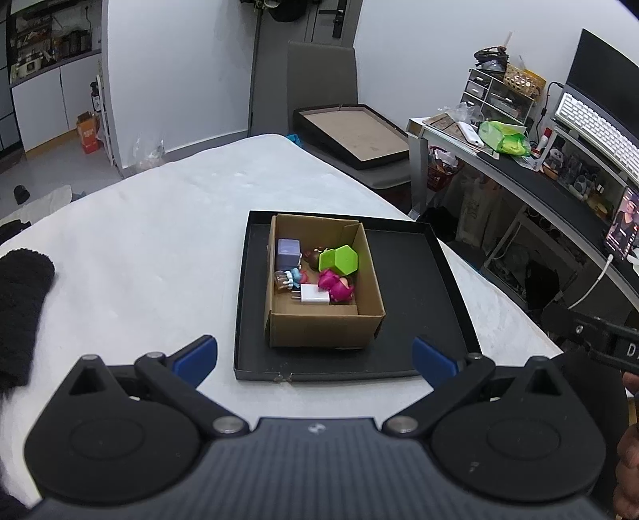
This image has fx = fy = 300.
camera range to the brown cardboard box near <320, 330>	37.7 cm
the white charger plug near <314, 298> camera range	46.1 cm
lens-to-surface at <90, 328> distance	37.9 cm
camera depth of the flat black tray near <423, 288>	54.4 cm
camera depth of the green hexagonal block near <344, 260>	47.0 cm
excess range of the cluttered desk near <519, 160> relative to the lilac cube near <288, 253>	10.6 cm
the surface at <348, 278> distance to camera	49.5 cm
